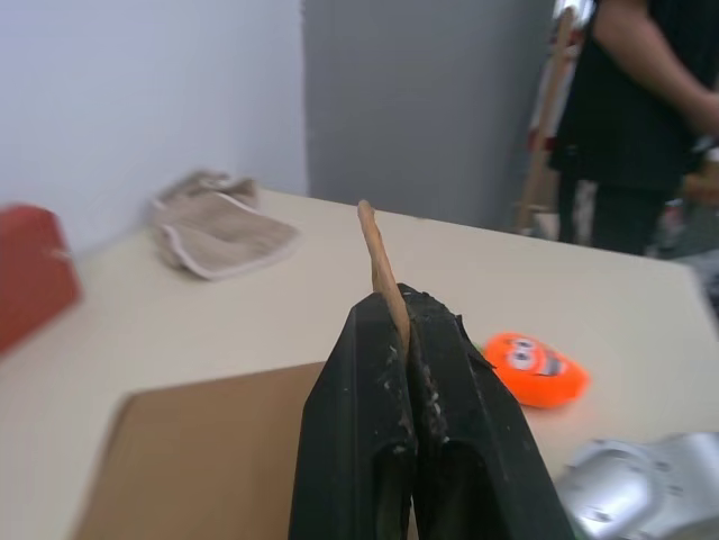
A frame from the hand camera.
Query: What's farther from the viewpoint: point 361,329 or point 276,68?
Options: point 361,329 | point 276,68
Result: point 276,68
Query: Give me the depth of point 342,356.
Options: 15.1 cm | 3.2 cm | 7.0 cm
Result: 7.0 cm
Query: closest to cam between point 440,338 and point 201,195?
Options: point 440,338 | point 201,195
Result: point 440,338
Query: How far into the scene is point 199,201, counting from the camera?
Options: 63.8 cm | 44.3 cm
Result: 63.8 cm
